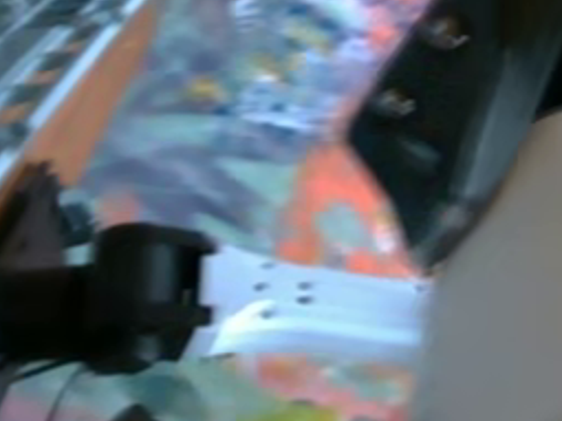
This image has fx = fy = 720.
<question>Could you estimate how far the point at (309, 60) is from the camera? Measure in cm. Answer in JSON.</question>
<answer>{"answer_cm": 95.1}</answer>
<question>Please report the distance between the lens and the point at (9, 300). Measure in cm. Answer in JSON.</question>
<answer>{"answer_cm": 46.1}</answer>
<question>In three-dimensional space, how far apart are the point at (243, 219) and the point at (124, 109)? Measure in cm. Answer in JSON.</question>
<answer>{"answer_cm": 25.1}</answer>
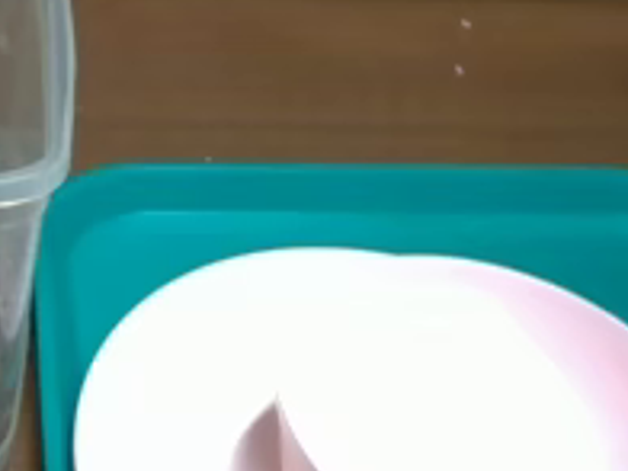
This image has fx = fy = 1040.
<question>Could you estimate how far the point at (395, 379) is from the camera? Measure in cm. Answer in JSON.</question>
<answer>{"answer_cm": 33.5}</answer>
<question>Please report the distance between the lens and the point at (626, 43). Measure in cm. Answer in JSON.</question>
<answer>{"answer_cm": 65.7}</answer>
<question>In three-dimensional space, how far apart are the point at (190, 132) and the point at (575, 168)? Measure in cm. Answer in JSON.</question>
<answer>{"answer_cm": 17.0}</answer>
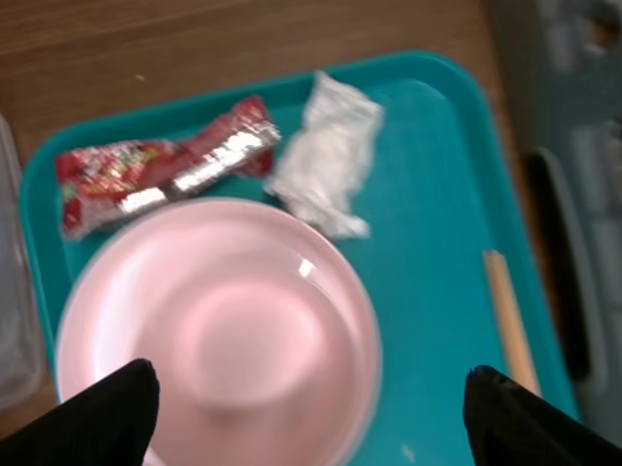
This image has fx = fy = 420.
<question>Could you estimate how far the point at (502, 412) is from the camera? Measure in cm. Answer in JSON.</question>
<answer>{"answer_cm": 7.7}</answer>
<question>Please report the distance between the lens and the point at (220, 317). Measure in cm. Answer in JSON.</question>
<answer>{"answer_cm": 25.3}</answer>
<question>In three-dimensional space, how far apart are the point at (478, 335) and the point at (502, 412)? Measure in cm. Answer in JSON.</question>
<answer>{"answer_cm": 21.4}</answer>
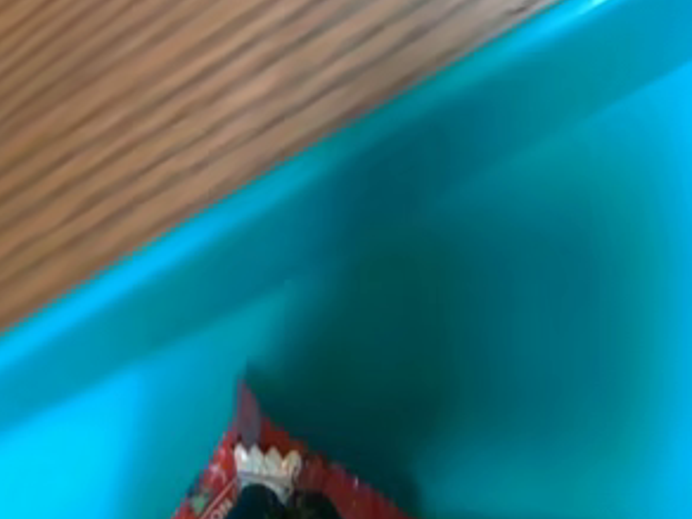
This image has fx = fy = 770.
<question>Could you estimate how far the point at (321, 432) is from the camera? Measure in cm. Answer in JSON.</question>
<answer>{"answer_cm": 12.6}</answer>
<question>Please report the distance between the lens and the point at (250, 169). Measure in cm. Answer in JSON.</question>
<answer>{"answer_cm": 12.5}</answer>
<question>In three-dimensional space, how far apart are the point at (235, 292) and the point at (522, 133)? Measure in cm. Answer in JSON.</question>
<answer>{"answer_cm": 5.0}</answer>
